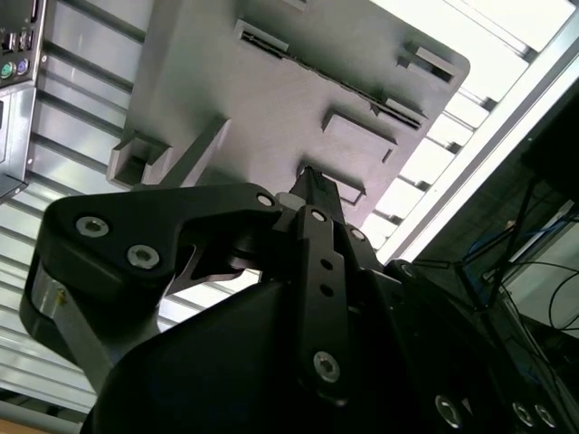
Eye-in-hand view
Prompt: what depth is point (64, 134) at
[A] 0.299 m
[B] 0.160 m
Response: A

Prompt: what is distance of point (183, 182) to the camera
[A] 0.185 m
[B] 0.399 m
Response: A

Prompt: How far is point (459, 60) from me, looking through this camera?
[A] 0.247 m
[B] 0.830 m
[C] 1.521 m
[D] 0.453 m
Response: A

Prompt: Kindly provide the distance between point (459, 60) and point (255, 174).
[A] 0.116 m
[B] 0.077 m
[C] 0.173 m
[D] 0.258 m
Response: C

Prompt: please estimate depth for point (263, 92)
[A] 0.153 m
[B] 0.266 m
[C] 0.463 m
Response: B

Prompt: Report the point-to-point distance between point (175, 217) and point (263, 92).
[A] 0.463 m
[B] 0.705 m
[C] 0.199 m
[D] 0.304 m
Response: C

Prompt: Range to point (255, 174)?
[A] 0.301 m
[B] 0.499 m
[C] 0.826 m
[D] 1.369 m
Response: A

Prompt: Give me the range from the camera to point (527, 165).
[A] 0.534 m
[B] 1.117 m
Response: B

